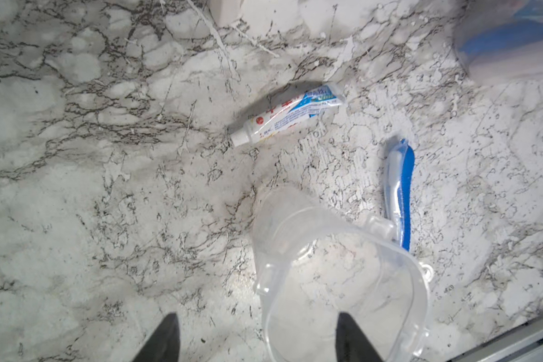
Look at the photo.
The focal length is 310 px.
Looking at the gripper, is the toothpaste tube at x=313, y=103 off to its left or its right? right
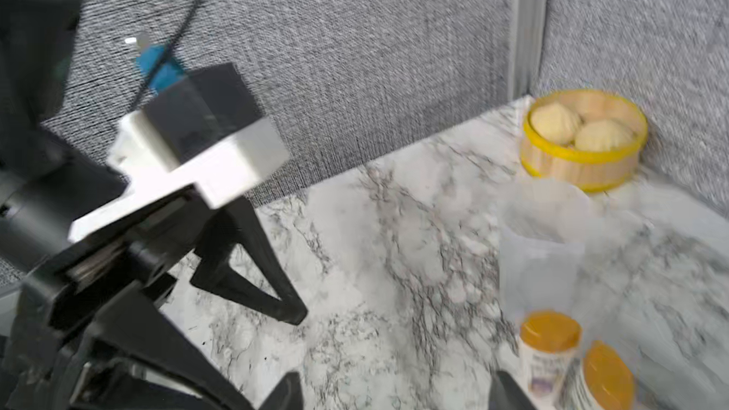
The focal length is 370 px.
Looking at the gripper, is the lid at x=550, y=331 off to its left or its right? right
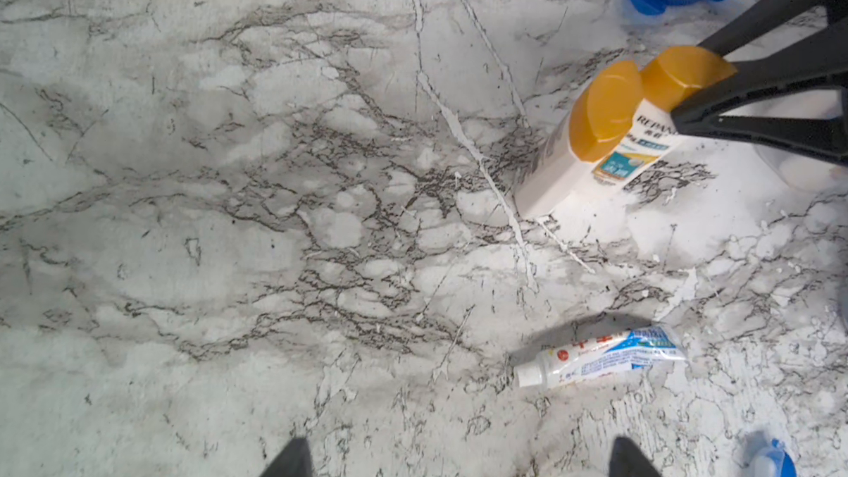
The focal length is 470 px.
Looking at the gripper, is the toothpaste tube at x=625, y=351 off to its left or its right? right
